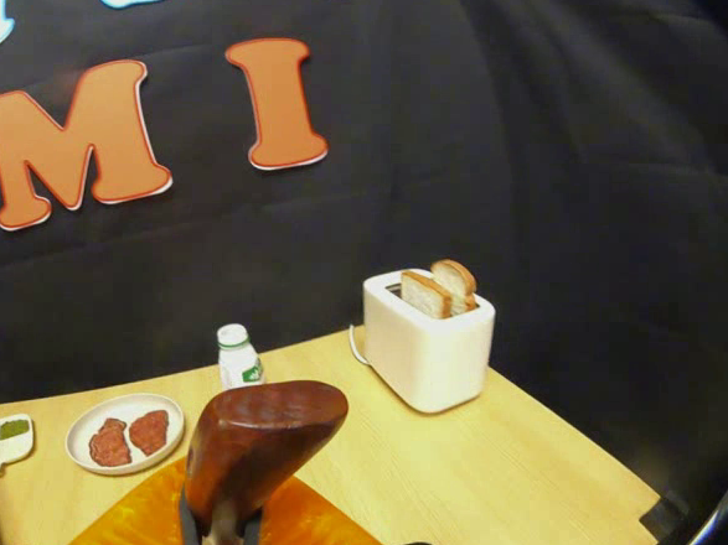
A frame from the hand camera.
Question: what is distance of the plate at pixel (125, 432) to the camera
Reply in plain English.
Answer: Approximately 49.4 centimeters.

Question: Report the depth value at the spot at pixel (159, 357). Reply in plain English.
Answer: 75.2 centimeters from the camera.

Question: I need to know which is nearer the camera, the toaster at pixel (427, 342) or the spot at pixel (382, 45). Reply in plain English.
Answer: The toaster at pixel (427, 342) is closest.

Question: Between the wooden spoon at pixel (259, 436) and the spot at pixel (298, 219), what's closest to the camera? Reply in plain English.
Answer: The nearer one is the wooden spoon at pixel (259, 436).

